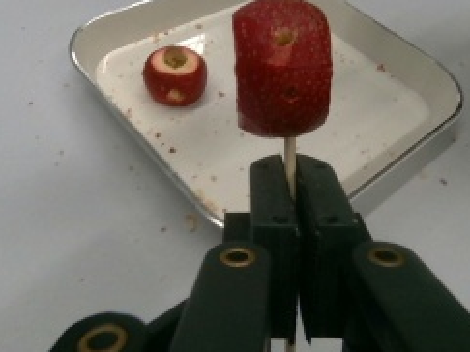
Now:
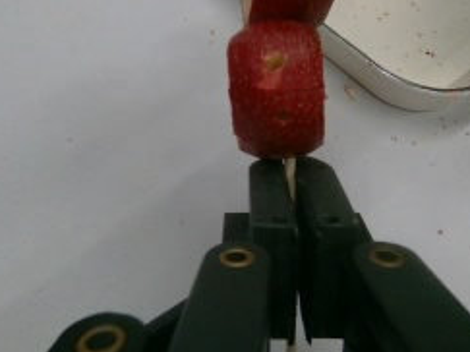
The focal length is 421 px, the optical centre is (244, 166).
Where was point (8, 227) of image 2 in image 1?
out of view
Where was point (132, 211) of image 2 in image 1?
out of view
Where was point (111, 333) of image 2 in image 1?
on the gripper
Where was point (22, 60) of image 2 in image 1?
out of view
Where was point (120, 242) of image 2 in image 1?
out of view
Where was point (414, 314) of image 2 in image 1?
on the gripper
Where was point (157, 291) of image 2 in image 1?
out of view
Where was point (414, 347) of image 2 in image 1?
on the gripper
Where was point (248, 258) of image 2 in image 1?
on the gripper
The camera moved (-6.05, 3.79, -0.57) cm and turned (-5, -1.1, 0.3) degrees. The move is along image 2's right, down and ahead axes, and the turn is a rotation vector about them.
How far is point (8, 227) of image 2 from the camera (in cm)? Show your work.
Same point in image 1: out of view, so can't triangulate
Depth ~ 12.9 cm
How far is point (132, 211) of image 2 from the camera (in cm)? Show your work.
Same point in image 1: out of view, so can't triangulate
Depth ~ 13.5 cm
